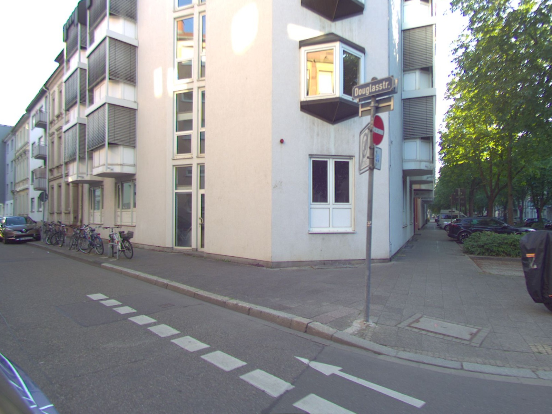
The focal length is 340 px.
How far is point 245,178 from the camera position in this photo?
10024 mm

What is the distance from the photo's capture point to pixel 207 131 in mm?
11611

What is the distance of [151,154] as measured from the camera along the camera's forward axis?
14.8m

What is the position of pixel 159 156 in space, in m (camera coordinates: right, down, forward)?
(-4.71, -2.00, 14.25)

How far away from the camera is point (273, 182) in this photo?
30.2 ft

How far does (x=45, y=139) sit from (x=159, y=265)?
28.1 m

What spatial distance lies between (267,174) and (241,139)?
1.63m

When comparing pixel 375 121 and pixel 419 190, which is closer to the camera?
pixel 375 121

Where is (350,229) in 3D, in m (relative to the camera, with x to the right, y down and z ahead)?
(2.10, 0.62, 9.63)

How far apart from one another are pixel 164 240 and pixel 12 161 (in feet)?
146

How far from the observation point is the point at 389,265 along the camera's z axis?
30.6 feet

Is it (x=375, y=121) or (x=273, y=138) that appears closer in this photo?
(x=375, y=121)

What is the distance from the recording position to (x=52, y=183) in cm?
2880

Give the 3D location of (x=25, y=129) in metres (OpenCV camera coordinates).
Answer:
(-27.52, -8.25, 39.21)

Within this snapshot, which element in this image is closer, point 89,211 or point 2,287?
point 2,287

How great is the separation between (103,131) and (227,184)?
27.0 feet

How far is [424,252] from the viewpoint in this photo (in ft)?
42.7

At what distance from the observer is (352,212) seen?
9.65m

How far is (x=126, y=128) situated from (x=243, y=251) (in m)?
9.41

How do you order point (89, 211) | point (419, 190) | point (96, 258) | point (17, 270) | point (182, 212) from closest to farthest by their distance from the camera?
1. point (17, 270)
2. point (96, 258)
3. point (182, 212)
4. point (89, 211)
5. point (419, 190)

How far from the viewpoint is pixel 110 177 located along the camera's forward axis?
17.3m

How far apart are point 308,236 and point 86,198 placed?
17.6 meters

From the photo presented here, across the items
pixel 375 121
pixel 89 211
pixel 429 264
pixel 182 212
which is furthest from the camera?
pixel 89 211
